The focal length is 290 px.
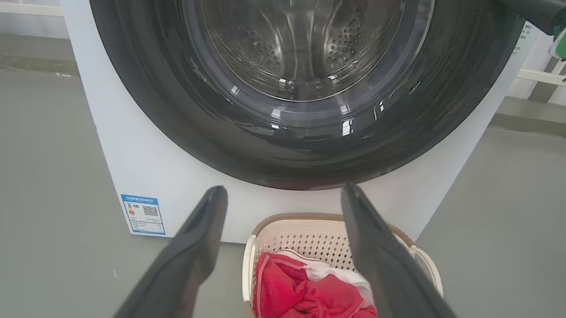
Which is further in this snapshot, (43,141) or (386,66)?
(43,141)

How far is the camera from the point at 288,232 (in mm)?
547

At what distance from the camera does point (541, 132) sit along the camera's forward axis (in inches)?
52.23

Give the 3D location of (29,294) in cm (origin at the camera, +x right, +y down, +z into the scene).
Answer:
(-46.3, 24.7, 49.6)

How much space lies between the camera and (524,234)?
76.8 cm

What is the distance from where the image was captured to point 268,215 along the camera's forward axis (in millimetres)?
553

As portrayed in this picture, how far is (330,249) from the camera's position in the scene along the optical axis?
57.5 centimetres

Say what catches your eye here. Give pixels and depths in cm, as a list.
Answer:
- washing machine door [142,89]: 37.6 cm

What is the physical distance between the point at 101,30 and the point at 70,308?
18.58 inches

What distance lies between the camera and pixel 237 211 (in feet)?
1.800

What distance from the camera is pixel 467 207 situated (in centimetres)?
83.4

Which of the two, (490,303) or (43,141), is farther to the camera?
(43,141)

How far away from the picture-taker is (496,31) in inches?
12.64

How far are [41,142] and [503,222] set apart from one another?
138.3cm

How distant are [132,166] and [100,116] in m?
0.098

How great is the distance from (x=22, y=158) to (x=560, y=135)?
7.029 ft

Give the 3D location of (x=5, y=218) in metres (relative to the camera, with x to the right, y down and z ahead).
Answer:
(-0.624, 0.133, 0.618)

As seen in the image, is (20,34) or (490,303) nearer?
(490,303)
